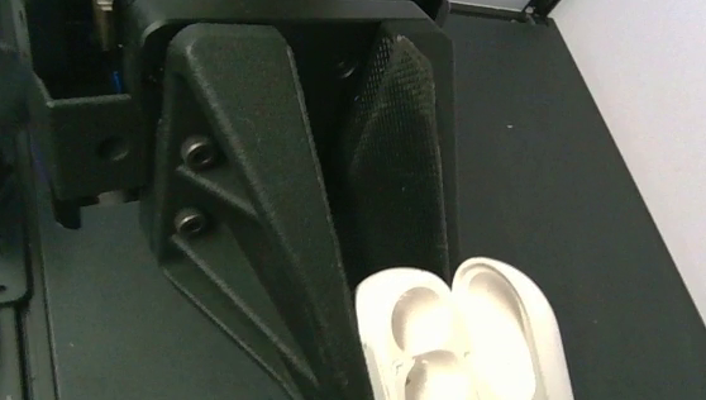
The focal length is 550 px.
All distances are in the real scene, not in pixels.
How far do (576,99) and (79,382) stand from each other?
706 millimetres

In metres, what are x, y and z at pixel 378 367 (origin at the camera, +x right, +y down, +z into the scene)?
(0.005, 0.033, 0.107)

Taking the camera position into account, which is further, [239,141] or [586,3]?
[586,3]

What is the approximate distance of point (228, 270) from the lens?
0.416 ft

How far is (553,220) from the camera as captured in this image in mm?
648

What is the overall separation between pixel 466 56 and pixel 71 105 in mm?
684

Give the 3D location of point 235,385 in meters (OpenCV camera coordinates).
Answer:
(-0.090, 0.146, 0.435)

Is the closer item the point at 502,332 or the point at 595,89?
the point at 502,332

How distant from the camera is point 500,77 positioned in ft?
2.435

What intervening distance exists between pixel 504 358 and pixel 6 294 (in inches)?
15.77

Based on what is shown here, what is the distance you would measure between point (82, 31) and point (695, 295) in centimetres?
79.4

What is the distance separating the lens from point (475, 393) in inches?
4.54

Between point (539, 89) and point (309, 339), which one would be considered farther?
point (539, 89)

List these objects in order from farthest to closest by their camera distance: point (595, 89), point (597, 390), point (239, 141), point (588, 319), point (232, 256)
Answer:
point (595, 89) > point (588, 319) > point (597, 390) > point (232, 256) > point (239, 141)

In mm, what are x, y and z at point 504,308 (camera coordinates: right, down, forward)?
(33, 23, 114)

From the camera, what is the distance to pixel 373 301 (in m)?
0.110

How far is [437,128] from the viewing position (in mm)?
127

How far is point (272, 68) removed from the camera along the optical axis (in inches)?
4.12

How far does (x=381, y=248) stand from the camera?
13.6cm

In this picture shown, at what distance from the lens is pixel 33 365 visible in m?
0.397

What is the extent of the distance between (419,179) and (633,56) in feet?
2.524

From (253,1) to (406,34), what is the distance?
1.28 inches

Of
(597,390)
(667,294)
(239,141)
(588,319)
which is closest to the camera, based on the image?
(239,141)
